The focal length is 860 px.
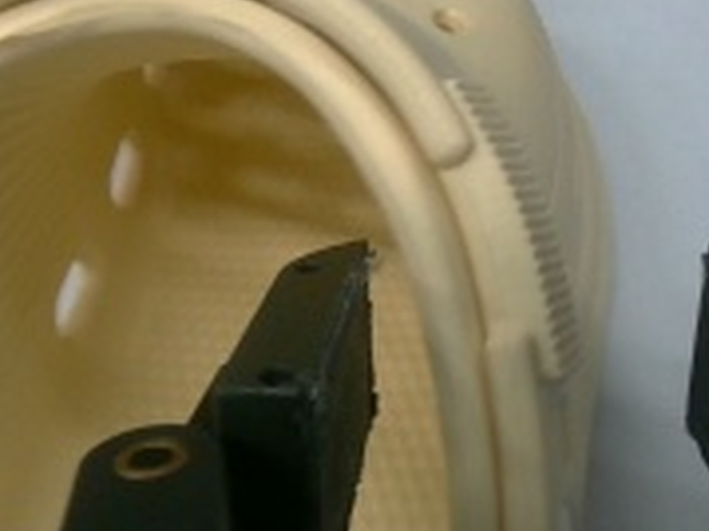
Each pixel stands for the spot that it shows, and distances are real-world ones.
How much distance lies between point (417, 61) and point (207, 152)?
0.337ft

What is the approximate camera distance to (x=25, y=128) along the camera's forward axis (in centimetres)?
13.0

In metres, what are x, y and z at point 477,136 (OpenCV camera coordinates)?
(0.012, -0.012, 0.083)

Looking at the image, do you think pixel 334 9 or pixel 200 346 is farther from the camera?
pixel 200 346

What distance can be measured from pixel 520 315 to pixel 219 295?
102mm

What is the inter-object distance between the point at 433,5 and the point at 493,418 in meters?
0.07

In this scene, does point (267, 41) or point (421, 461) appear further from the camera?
point (421, 461)

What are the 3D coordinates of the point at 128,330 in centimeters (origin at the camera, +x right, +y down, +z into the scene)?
(-4.3, 1.3, 17.0)

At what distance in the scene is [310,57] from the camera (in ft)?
0.28

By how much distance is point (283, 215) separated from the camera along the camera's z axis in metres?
0.18

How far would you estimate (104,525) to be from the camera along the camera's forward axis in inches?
2.48

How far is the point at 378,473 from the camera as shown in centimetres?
16.3

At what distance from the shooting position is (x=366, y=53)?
0.277 ft

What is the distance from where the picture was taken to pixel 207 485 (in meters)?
0.07

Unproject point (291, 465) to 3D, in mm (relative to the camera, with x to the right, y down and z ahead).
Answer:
(-5, 17, 74)

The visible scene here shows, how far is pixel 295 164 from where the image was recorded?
7.11 inches

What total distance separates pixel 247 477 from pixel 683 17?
0.684ft

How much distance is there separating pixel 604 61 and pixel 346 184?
0.09m

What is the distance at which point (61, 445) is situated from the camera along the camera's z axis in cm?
14.0

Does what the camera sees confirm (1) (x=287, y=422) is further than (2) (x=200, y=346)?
No
